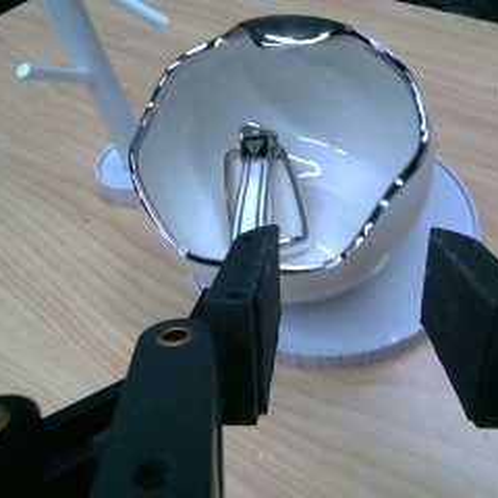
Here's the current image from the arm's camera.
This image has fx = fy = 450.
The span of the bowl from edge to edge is 123 millimetres.
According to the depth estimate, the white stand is 246 millimetres from the camera.
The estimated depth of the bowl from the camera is 258 millimetres.
